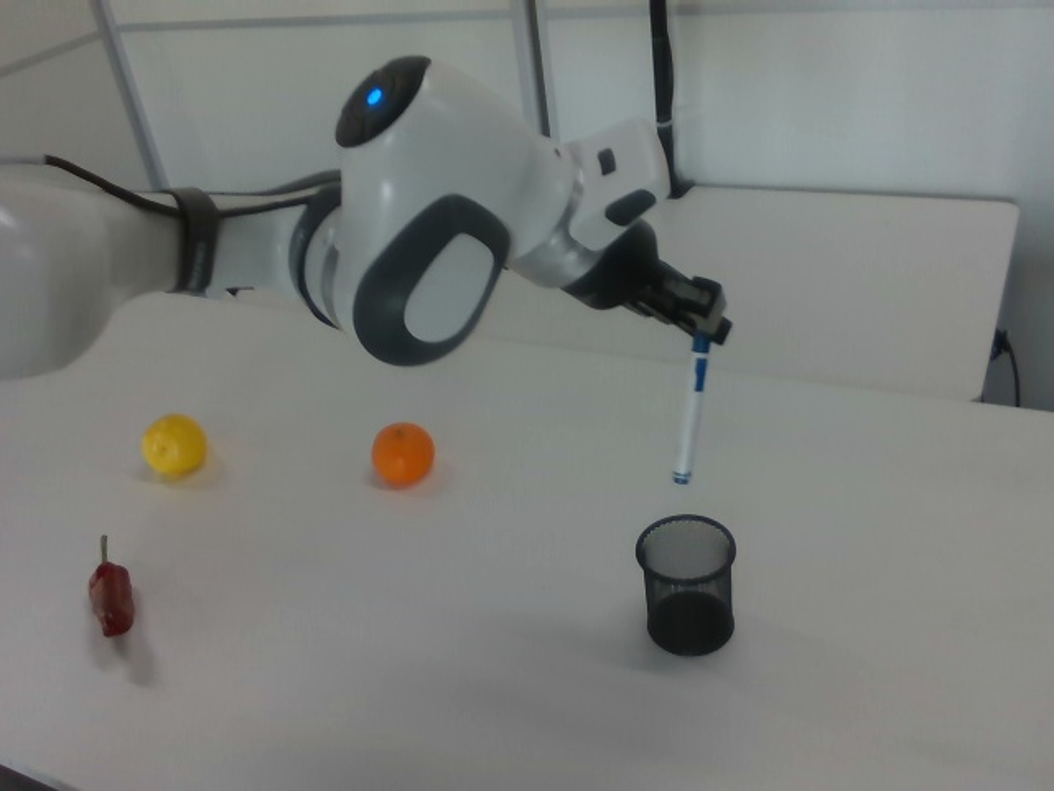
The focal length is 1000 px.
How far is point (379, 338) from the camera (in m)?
0.601
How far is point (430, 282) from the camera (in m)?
0.587
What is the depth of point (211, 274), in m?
0.641
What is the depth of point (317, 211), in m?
0.648
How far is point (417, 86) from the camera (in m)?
0.564
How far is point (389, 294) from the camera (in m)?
0.584
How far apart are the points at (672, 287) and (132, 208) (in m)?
0.363
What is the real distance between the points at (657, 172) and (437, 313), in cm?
16.7
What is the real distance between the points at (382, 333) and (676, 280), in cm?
23.4
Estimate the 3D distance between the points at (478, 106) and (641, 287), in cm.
18.9
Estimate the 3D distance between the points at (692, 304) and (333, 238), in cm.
26.5
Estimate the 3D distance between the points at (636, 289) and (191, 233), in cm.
29.9
